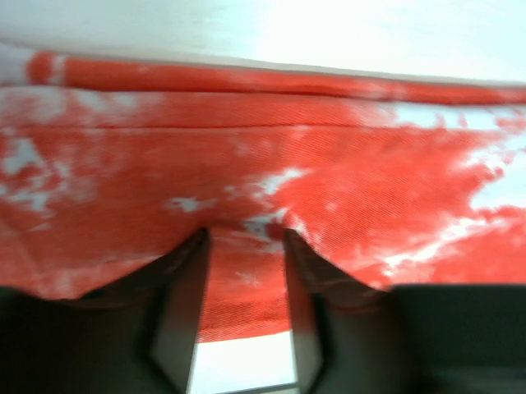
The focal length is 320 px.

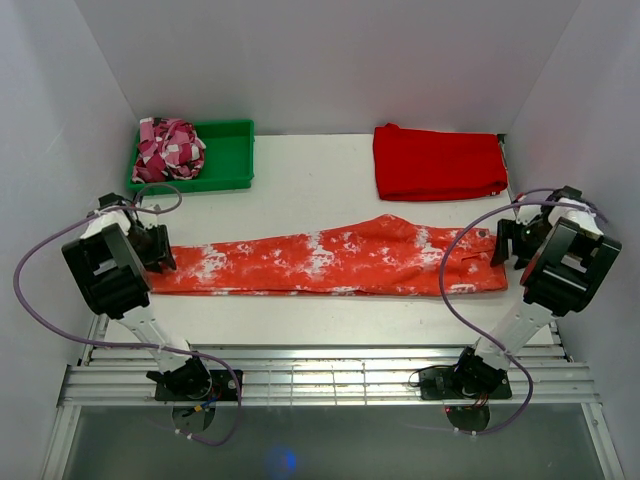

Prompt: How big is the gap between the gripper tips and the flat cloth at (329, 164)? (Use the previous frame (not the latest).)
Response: roughly 5.1 cm

